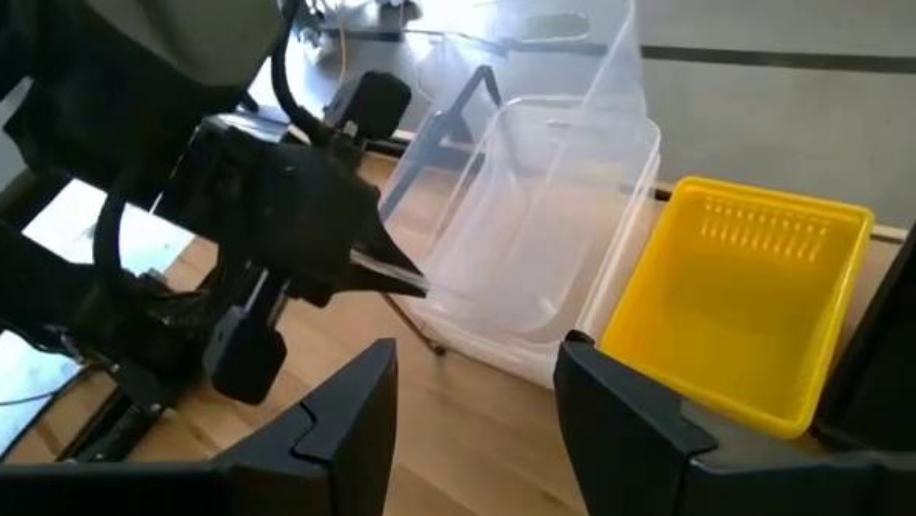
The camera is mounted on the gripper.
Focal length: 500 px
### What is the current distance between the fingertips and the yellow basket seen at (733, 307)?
359 millimetres

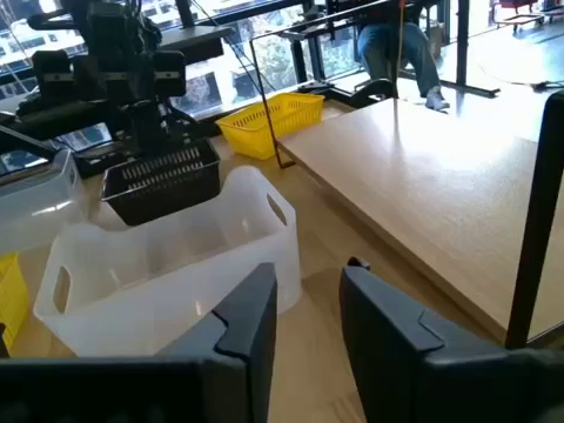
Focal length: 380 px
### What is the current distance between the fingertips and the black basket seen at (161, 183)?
409 millimetres

